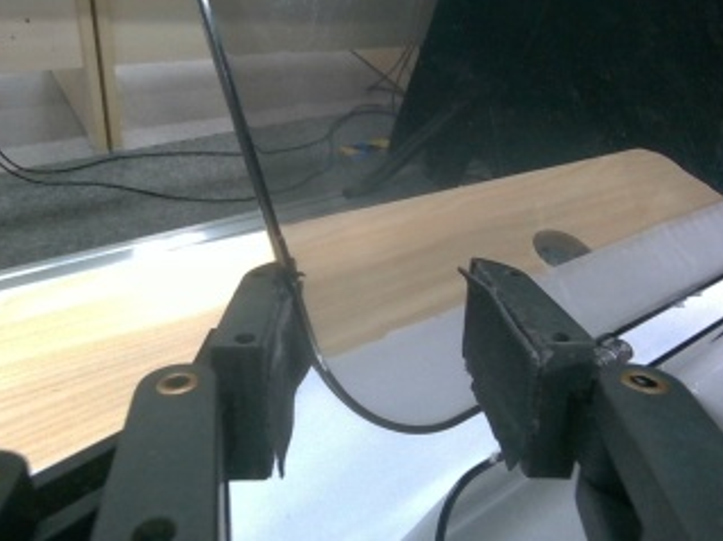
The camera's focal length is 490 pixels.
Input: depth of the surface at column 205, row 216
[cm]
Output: Estimated at 120.9 cm.
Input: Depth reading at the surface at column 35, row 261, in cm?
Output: The surface at column 35, row 261 sits about 97.9 cm away.
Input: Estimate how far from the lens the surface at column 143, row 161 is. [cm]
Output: It's roughly 128.2 cm from the lens.
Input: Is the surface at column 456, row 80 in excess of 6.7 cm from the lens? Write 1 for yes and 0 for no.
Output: 1
